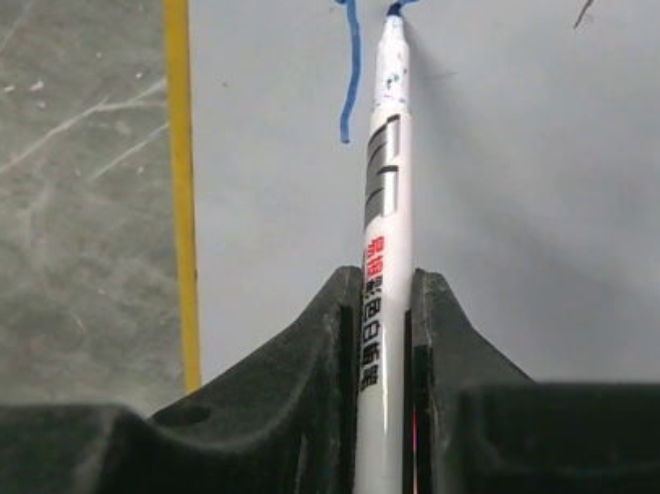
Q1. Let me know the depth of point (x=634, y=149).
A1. Estimated at 19.5 cm.

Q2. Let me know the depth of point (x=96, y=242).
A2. Estimated at 35.7 cm.

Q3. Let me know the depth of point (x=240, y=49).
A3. Estimated at 18.8 cm.

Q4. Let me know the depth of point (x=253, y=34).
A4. Estimated at 18.5 cm.

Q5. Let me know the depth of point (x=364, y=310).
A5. Estimated at 13.4 cm.

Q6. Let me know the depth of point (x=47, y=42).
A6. Estimated at 37.2 cm.

